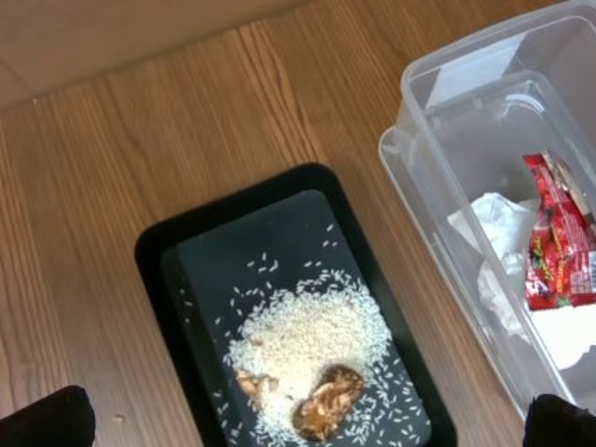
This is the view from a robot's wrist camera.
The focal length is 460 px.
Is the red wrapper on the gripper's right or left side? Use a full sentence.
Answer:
To line up with the red wrapper, the gripper must shift right.
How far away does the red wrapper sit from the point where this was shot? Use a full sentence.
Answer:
The distance from the camera to the red wrapper is 14.0in.
